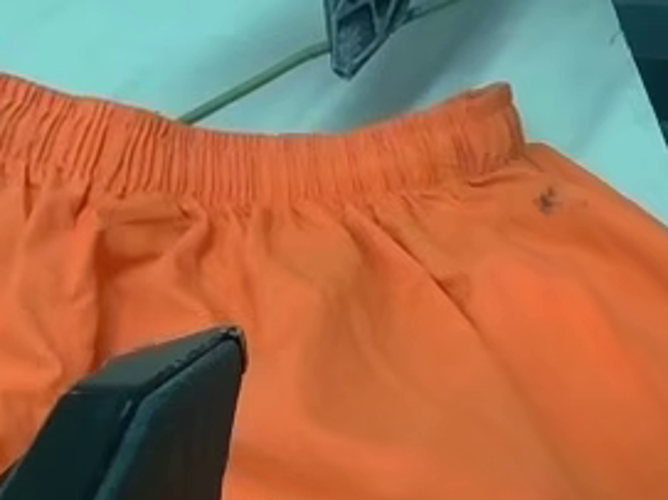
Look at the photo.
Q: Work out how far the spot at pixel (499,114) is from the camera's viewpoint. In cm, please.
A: 34.5 cm
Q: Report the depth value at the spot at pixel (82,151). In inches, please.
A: 14.5 in
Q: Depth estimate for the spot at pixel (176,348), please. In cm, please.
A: 9.4 cm
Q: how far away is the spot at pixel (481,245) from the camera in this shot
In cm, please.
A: 31.0 cm
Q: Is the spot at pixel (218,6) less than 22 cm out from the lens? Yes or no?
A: no
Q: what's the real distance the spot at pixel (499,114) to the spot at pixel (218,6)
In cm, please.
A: 19.6 cm
